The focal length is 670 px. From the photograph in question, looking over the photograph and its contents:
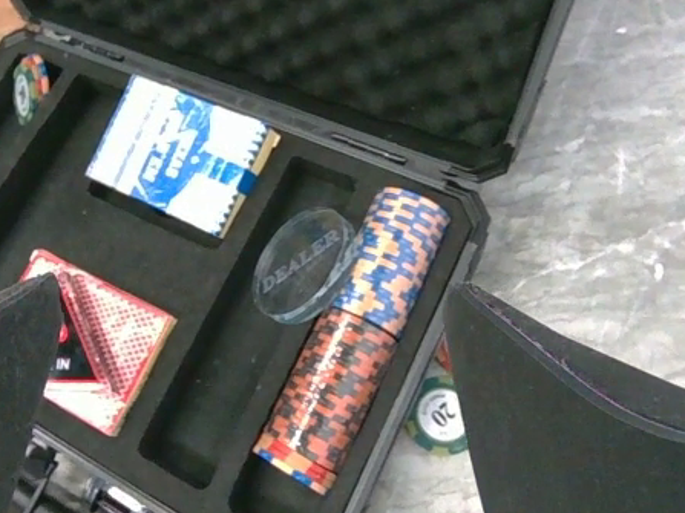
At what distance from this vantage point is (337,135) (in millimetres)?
362

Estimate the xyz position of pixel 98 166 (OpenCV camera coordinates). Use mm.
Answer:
(-138, -51, 362)

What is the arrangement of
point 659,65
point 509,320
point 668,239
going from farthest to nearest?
point 659,65, point 668,239, point 509,320

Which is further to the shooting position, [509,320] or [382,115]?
[382,115]

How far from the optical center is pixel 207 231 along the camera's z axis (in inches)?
13.57

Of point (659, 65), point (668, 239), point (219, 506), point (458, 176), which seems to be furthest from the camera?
point (659, 65)

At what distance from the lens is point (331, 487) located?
0.311 meters

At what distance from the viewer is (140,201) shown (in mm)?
355

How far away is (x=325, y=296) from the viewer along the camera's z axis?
1.053ft

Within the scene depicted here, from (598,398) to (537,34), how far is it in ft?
0.848

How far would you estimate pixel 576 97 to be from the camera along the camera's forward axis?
0.410 metres

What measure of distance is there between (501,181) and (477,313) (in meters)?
0.284

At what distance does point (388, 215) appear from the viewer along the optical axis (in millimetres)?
331

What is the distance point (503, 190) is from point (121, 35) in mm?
253

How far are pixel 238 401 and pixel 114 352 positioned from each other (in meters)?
0.069

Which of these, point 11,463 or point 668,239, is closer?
point 11,463

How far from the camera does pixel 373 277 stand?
32.0 cm

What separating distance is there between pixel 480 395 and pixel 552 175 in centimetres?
29.5

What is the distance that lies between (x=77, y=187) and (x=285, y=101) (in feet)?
0.429

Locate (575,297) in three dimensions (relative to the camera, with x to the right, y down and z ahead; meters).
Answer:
(0.125, 0.022, 0.376)

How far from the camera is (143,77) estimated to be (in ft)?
1.285

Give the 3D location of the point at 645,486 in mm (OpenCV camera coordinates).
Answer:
(31, 23, 73)

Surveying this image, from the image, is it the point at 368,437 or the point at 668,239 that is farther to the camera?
the point at 668,239
